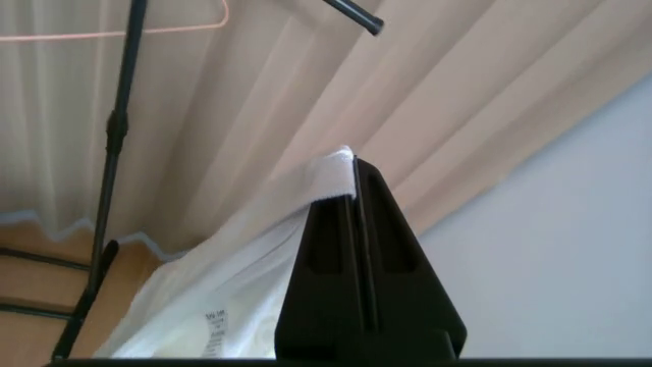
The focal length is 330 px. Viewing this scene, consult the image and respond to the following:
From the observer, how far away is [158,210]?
1.17 m

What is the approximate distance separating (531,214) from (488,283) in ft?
0.74

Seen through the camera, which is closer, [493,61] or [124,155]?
[493,61]

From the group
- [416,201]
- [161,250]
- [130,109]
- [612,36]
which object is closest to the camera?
[612,36]

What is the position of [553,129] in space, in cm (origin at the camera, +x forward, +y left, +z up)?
(84.0, -58.7, 14.1)

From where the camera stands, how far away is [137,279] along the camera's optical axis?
1.19m

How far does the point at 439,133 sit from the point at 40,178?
1.20 m

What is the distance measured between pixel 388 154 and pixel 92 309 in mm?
1067

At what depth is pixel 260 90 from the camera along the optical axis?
30.12 inches

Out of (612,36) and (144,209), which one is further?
(144,209)

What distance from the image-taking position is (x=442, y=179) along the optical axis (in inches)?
39.67

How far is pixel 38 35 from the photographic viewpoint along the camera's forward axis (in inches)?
25.46

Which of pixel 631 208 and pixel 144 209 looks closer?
pixel 631 208

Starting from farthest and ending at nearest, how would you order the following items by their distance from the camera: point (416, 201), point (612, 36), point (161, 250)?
1. point (161, 250)
2. point (416, 201)
3. point (612, 36)

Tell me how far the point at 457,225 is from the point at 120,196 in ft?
3.58

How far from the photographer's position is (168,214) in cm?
115.9

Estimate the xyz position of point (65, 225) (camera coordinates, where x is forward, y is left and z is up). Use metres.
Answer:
(1.157, 0.921, -0.145)

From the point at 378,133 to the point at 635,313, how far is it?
0.65m

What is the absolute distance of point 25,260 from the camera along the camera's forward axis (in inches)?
41.45

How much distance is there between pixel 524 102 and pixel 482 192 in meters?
0.33

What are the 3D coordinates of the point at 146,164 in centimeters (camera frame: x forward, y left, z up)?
(96.3, 52.5, 6.0)

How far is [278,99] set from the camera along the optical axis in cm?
80.4

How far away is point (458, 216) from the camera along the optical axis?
1096 millimetres
